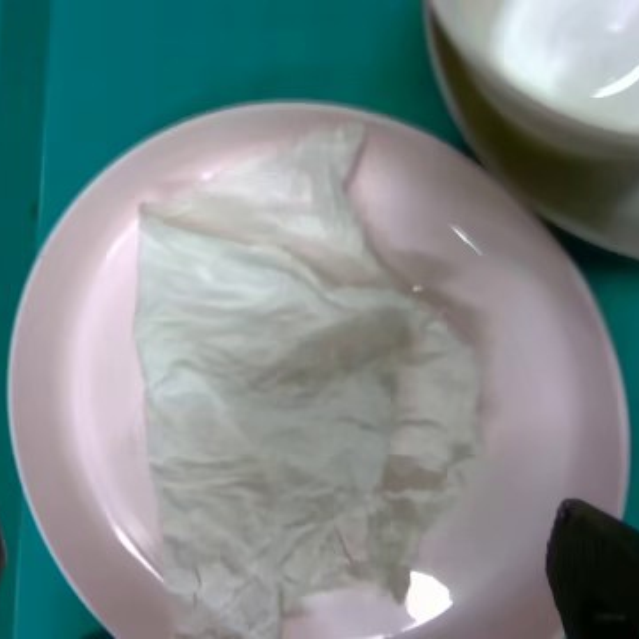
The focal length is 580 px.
Q: If the robot kept only the left half of the image, would the part of the white plate @ (503, 277) still be visible?
A: no
Q: Which half of the photo would a careless crop have to discard to lose the part of the white plate @ (503, 277), left or right?
A: right
